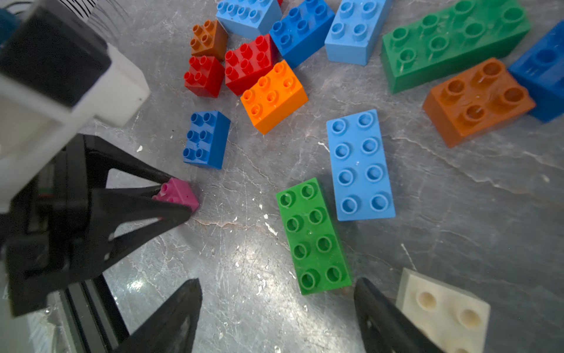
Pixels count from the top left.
If the arm was aimed at the green brick near <313, 237> but stopped at the white brick near <442, 308>, on which side of its target did it miss, left or right?
Right
If a loop walks image rows from top to bottom, which of the white brick near <442, 308> or the green brick near <313, 237> does it hit first?
The green brick
